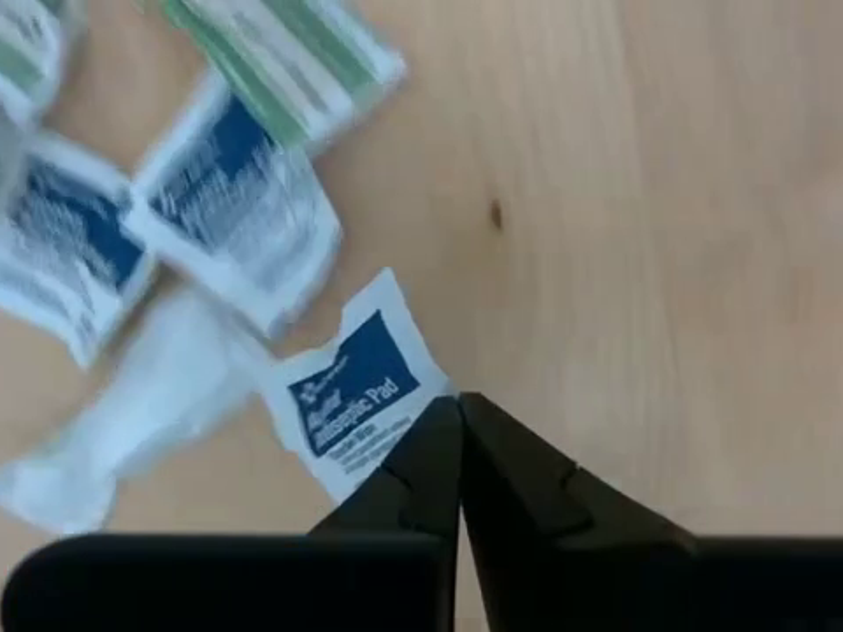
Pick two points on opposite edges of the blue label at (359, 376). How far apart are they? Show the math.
True size ≈ 3.2 cm
Opposite edges: (300, 419), (398, 349)
Apparent size = √((398 - 300)² + (419 - 349)²) = 120 px
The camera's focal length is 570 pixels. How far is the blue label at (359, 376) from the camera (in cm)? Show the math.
Depth = focal length · true size / apparent size = 570 · 3.2 / 120 = 15.2 cm
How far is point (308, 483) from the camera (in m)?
0.158
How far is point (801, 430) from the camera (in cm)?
14.4
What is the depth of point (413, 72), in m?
0.125
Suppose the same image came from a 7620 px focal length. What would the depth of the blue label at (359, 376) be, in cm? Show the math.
Depth = focal length · true size / apparent size = 7620 · 3.2 / 120 = 203.2 cm
